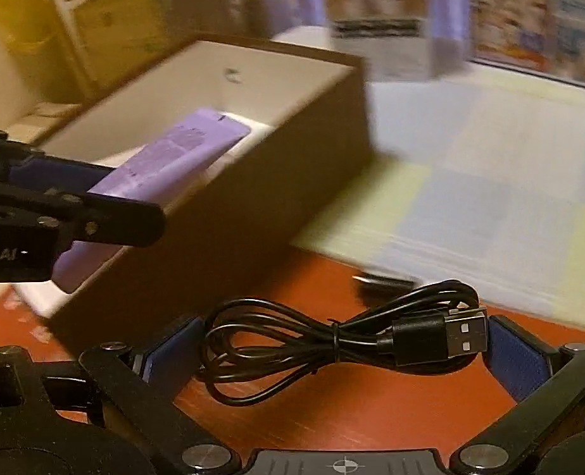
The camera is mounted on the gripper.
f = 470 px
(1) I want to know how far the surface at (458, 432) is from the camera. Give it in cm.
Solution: About 27.2 cm.
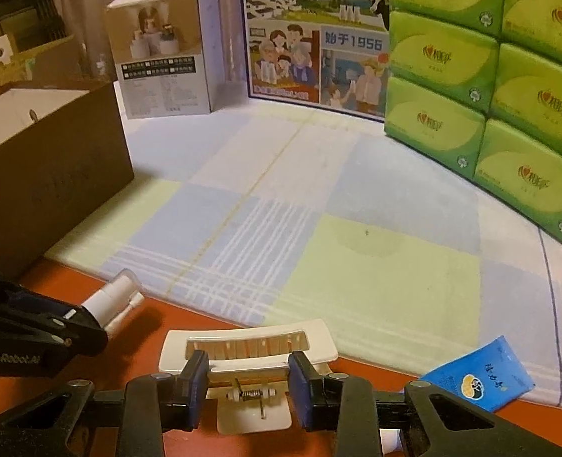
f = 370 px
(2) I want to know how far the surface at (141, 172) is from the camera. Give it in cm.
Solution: About 40.5 cm.
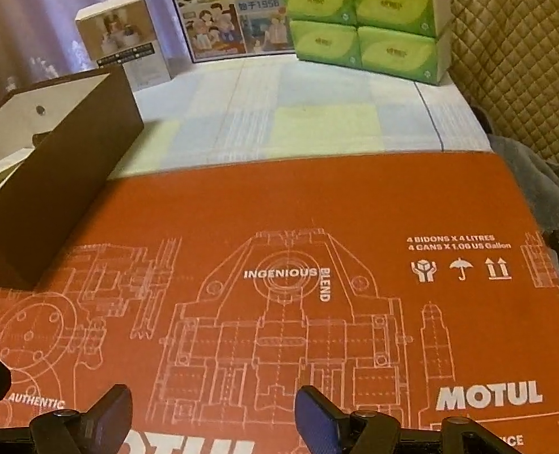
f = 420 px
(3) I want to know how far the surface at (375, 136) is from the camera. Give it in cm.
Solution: About 53.9 cm.
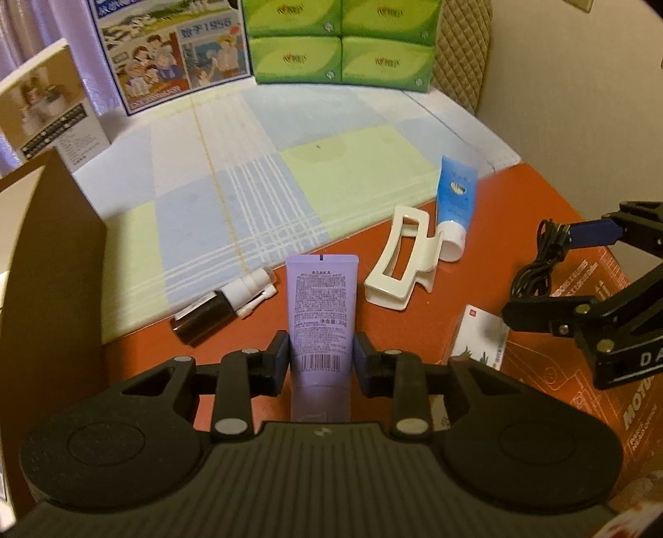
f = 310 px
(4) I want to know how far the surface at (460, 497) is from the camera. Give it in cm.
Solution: About 3.8 cm.
